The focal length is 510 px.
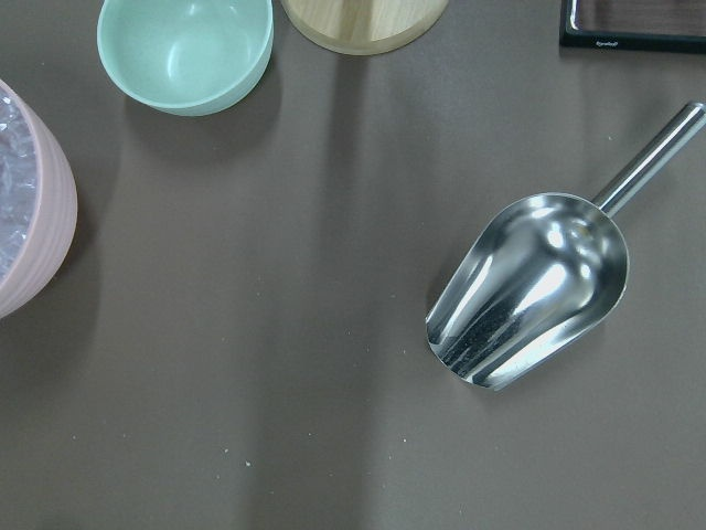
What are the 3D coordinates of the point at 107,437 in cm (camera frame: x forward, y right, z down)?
(39.5, -19.1, 13.5)

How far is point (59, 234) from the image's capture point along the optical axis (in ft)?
1.17

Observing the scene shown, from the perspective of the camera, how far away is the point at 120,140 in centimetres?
43.0

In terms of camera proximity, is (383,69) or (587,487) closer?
(587,487)

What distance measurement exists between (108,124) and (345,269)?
24.0 cm

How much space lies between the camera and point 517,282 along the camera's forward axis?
356 mm

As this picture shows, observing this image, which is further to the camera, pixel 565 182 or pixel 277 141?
pixel 277 141

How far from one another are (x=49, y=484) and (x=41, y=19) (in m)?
0.40

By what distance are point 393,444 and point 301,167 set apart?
0.22 meters

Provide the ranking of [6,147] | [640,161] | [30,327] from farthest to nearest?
1. [30,327]
2. [6,147]
3. [640,161]

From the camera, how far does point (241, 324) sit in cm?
39.7

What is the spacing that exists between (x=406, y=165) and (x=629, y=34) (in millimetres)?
194

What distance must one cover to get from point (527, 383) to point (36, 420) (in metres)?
0.38

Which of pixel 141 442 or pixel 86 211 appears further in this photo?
pixel 86 211

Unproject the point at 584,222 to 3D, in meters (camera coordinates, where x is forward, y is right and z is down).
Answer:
(0.341, 0.153, -0.027)

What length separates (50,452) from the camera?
39.8 cm

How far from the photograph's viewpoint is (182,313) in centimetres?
40.3

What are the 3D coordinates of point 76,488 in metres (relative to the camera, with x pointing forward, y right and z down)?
(0.392, -0.214, 0.174)

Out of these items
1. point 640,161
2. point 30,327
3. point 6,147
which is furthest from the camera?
point 30,327

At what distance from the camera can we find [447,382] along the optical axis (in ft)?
1.23

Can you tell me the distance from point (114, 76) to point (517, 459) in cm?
40.3

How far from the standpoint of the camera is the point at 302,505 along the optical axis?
0.37 metres

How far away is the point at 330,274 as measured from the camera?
395 millimetres
